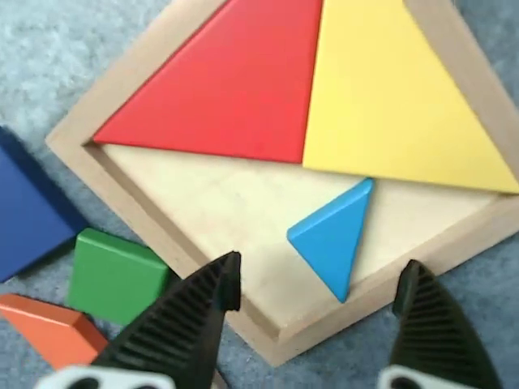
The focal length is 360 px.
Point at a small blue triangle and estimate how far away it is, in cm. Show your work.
Pixel: (332, 236)
Endpoints: (294, 225), (360, 241)
Span in the image = √((360 - 294)² + (241 - 225)²) = 68 px
Physical span ≈ 2.2 cm
Depth = focal length · physical span / span in the image = 360 · 2.2 / 68 = 11.6 cm
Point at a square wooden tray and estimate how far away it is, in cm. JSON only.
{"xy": [203, 211], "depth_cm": 13.1}
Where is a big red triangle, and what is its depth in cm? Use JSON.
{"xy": [226, 80], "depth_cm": 10.7}
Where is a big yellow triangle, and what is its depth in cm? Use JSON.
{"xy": [388, 97], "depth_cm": 10.3}
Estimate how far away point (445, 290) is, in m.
0.10
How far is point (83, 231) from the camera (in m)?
0.14
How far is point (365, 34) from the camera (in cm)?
9.8
